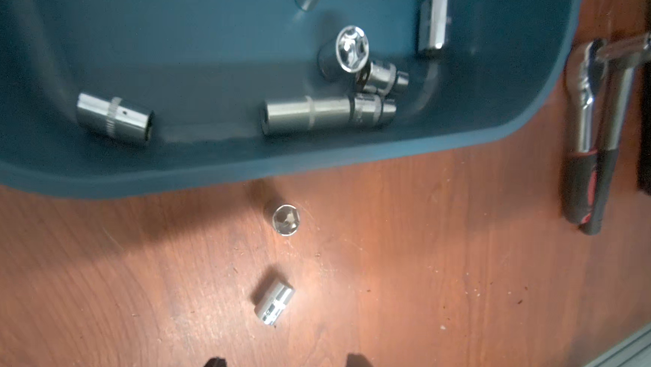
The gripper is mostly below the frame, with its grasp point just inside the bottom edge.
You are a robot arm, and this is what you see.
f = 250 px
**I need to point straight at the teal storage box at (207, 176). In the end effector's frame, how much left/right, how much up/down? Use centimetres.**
Go 2.6 centimetres to the left and 6.3 centimetres up.

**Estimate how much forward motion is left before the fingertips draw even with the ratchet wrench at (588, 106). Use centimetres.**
The ratchet wrench at (588, 106): 17.5 centimetres.

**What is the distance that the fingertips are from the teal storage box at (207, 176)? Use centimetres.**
Approximately 7.0 centimetres.

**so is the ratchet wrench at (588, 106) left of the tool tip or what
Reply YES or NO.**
NO

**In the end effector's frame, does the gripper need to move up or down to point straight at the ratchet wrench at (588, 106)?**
In the tool frame, the vertical direction toward the ratchet wrench at (588, 106) is up.

